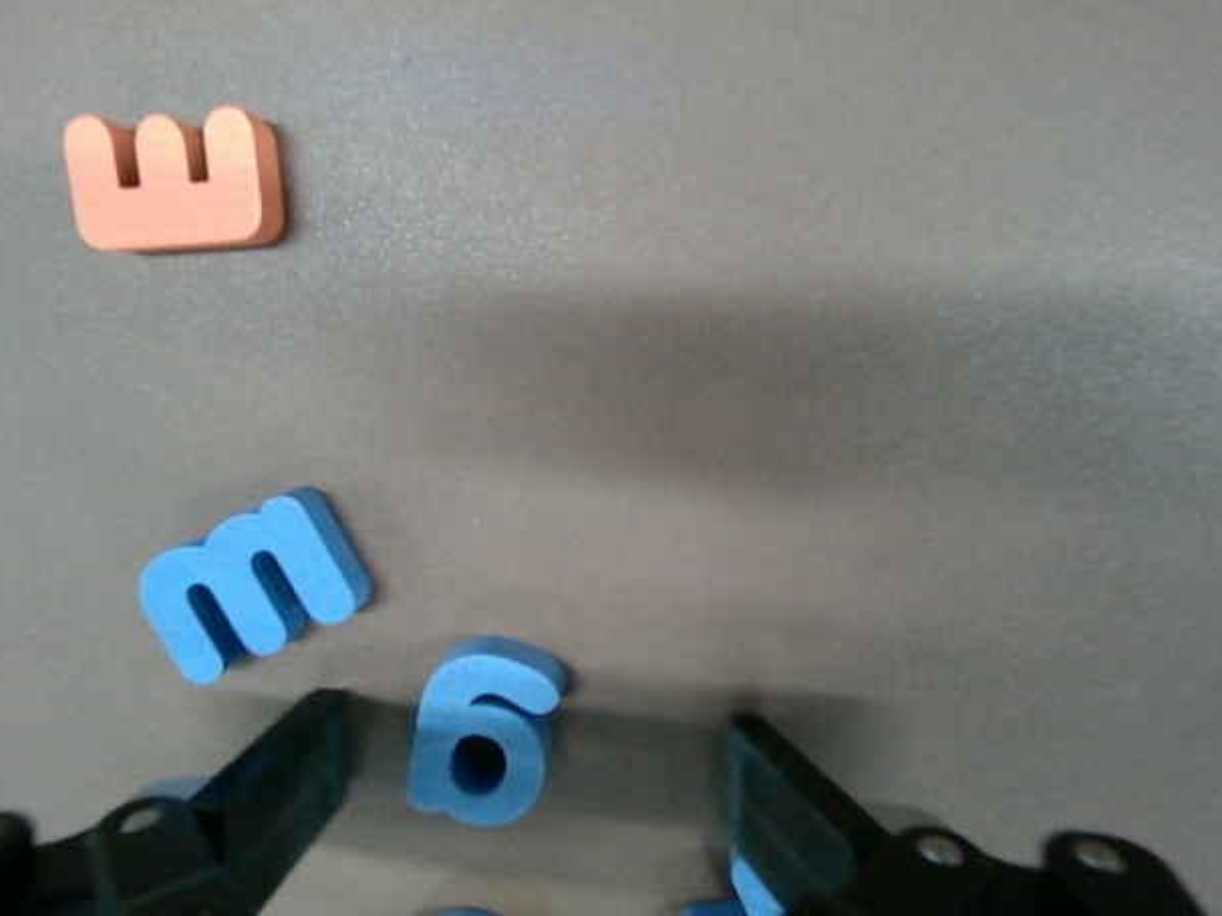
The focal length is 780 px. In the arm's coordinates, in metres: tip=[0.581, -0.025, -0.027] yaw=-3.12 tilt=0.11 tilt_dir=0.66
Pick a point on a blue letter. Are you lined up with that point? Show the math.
Blue letter: at (232, 592)
Spot straight below the gripper: (541, 736)
Error right in the image ≈ -0.049 m
Error up in the image ≈ 0.041 m
Image right, in the arm's axes = (cos(yaw), sin(yaw)) = (cos(-3.12), sin(-3.12)) = (-1.000, -0.022)
Image up, in the arm's axes = (-sin(yaw), cos(yaw)) = (0.022, -1.000)
Move = error right × image right + error up × image up = -0.049 × (-1.000, -0.022) + 0.041 × (0.022, -1.000) = (0.050, -0.040) m
Target = tip + move = (0.581, -0.025) + (0.050, -0.040) = (0.631, -0.065) m
Distance to move = √(0.050² + (-0.040)²) = 0.064 m
Lined up (within 0.02 m)? 0.064 ≥ 0.02, so no
